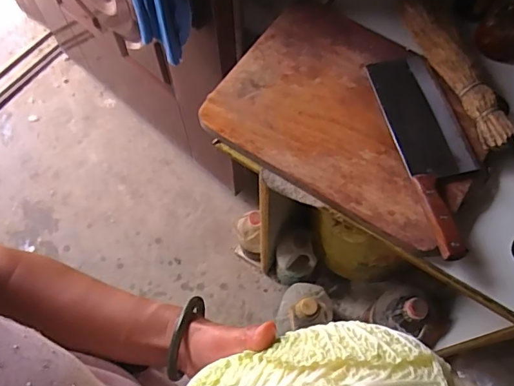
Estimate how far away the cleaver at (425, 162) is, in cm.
67.7
